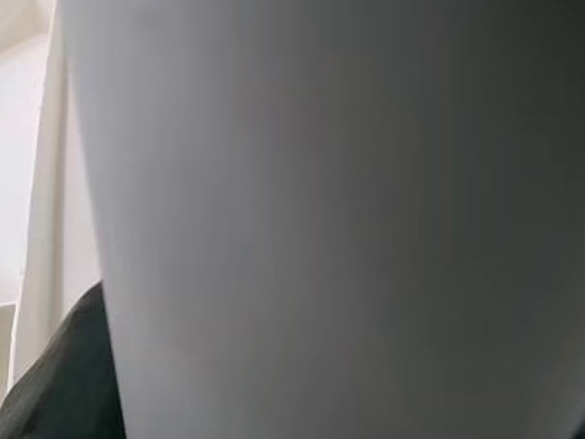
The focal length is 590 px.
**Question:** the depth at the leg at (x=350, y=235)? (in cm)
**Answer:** 5.1 cm or so.

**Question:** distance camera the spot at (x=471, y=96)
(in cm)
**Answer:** It's roughly 4.7 cm from the lens.

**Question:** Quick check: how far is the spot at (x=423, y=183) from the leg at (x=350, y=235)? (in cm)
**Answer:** That's roughly 0.8 cm.

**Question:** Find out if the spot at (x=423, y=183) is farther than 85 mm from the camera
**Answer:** nope

